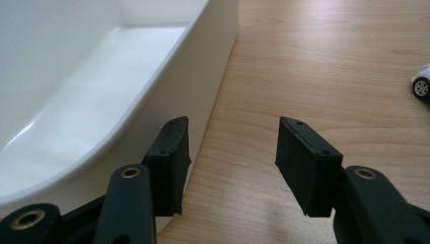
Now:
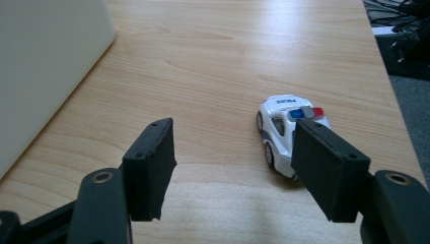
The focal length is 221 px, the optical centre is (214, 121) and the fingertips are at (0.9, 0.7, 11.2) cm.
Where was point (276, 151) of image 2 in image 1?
out of view
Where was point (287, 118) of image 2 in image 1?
out of view
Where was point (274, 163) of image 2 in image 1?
out of view
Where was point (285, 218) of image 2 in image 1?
out of view
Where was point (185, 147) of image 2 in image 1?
[345, 115]
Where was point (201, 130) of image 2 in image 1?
[354, 100]
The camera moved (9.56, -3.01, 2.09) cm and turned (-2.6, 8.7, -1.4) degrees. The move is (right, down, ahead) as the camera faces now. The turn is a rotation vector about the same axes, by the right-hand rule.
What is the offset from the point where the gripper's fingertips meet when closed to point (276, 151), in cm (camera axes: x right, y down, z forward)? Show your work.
Same point in image 1: out of view, so can't triangulate
Depth ≈ 13.4 cm
Right of the camera = (x - centre x) * depth / focal length = (276 - 214) * 13.4 / 221 = 3.8 cm
Down from the camera = (y - centre y) * depth / focal length = (151 - 121) * 13.4 / 221 = 1.8 cm
Offset = (right, down, depth) - fingertips = (3.8, 1.8, 13.4) - (0.9, 0.7, 11.2) = (2.9, 1.1, 2.2) cm
Between the fingers? no
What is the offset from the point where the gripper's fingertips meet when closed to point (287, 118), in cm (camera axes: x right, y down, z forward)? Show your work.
Same point in image 1: out of view, so can't triangulate
Depth ≈ 13.2 cm
Right of the camera = (x - centre x) * depth / focal length = (287 - 214) * 13.2 / 221 = 4.4 cm
Down from the camera = (y - centre y) * depth / focal length = (118 - 121) * 13.2 / 221 = -0.2 cm
Offset = (right, down, depth) - fingertips = (4.4, -0.2, 13.2) - (0.9, 0.7, 11.2) = (3.5, -0.9, 2.0) cm
Between the fingers? no
